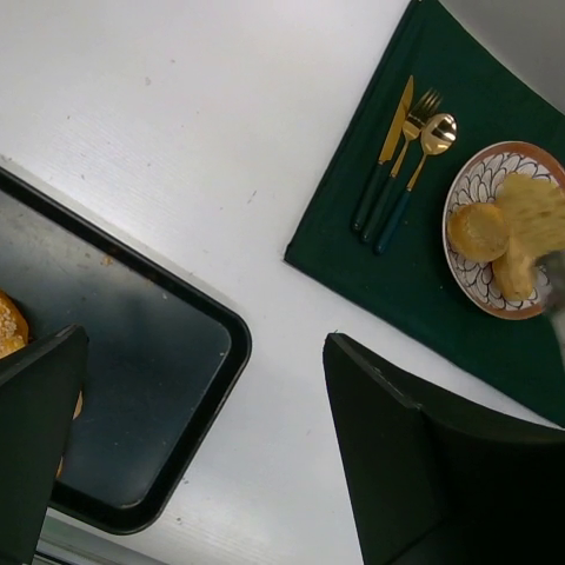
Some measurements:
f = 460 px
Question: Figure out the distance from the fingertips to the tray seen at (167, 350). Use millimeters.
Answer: 321 millimetres.

